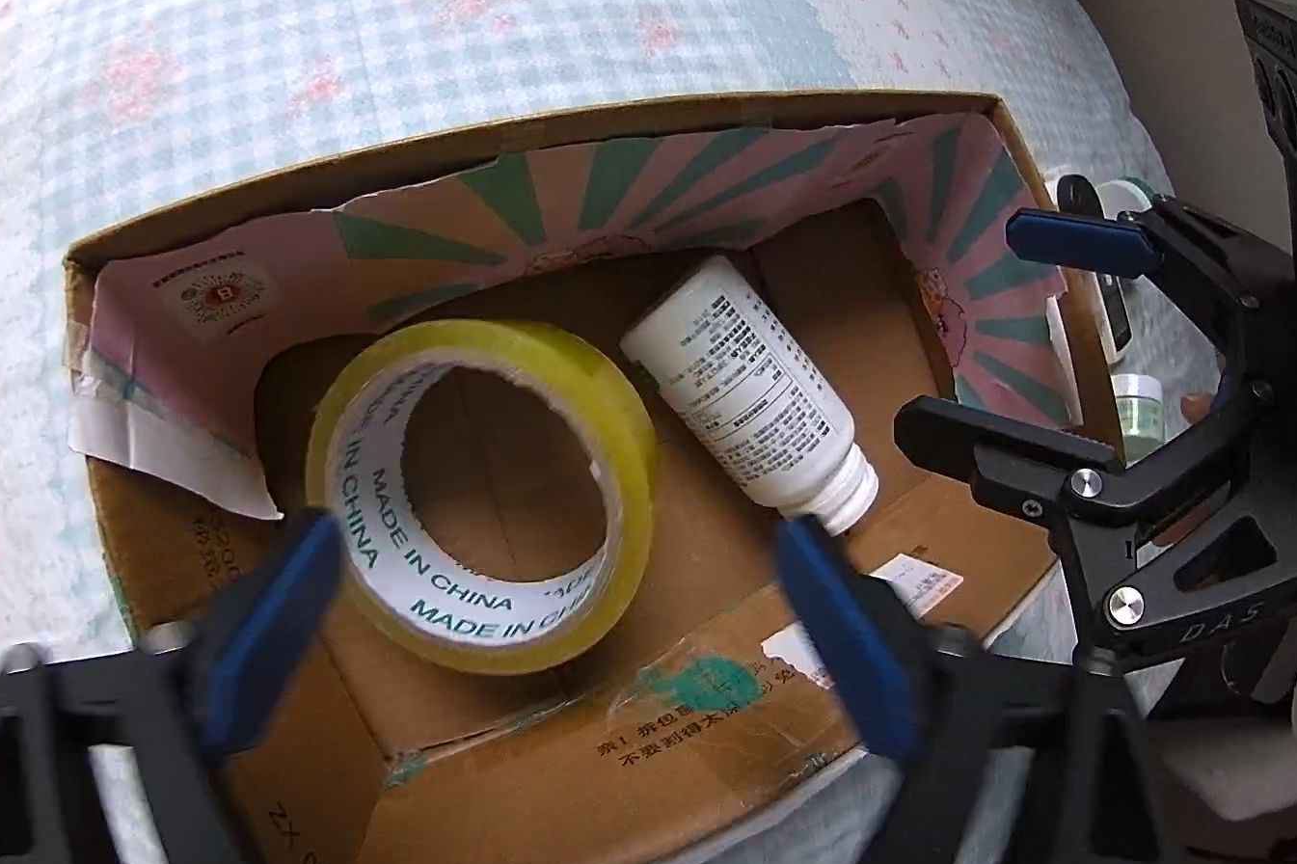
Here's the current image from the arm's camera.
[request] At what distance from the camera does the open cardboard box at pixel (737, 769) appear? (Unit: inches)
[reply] 4.7 in
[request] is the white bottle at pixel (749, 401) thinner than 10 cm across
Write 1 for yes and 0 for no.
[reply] 1
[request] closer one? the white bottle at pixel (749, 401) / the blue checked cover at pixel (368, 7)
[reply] the white bottle
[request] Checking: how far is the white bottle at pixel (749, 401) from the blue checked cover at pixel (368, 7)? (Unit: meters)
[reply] 0.239 m
